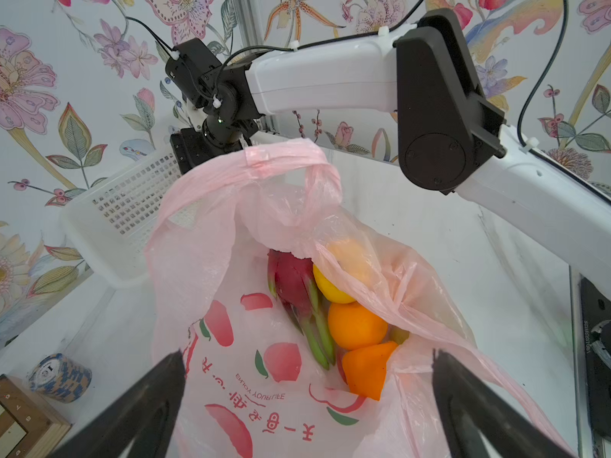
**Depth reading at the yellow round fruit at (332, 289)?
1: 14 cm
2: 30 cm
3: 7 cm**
2

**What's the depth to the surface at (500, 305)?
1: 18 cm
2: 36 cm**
2

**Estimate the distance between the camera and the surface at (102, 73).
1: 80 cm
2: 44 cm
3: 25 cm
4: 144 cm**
2

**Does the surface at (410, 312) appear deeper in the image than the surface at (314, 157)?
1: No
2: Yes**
2

